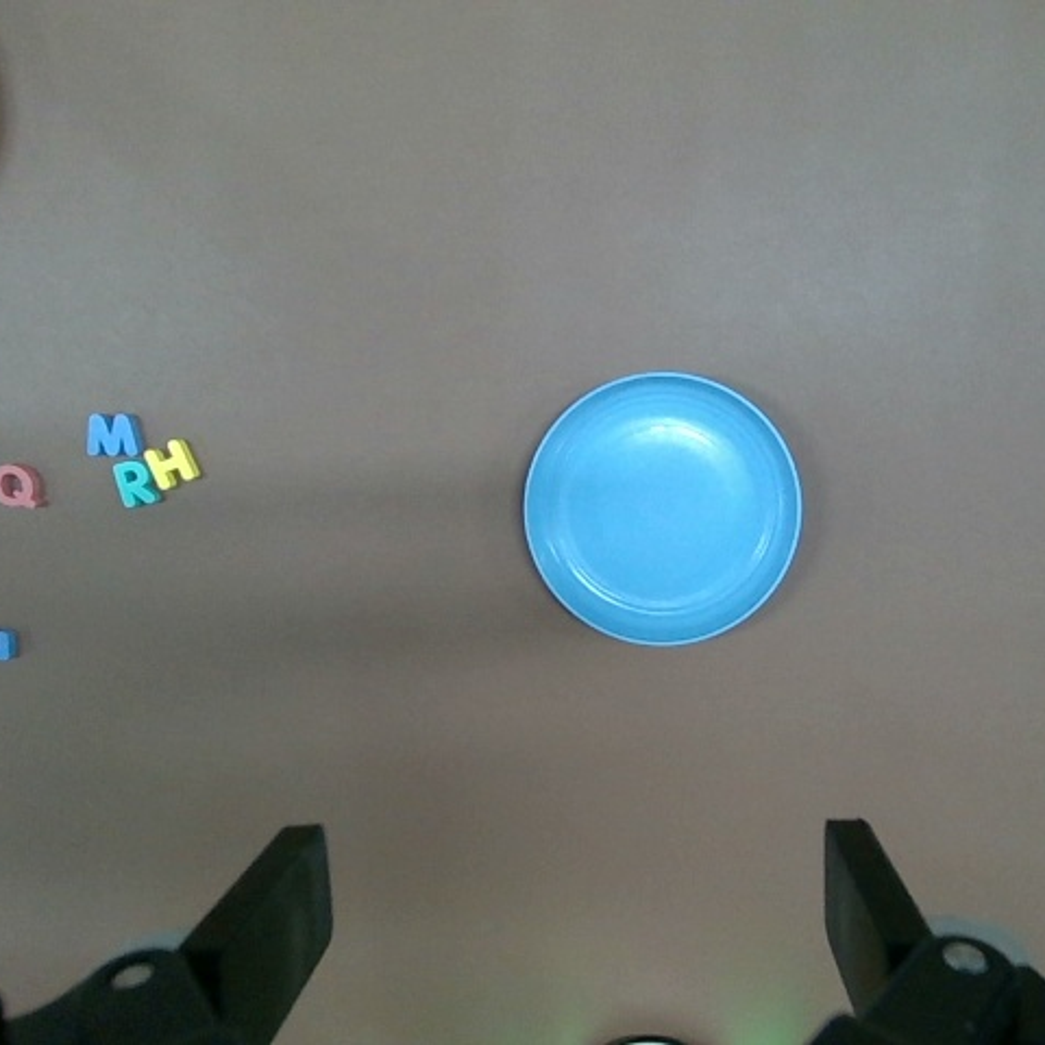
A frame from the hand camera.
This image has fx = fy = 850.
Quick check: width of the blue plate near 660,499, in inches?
approximately 7.7 inches
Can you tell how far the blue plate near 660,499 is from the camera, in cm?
approximately 61.5 centimeters
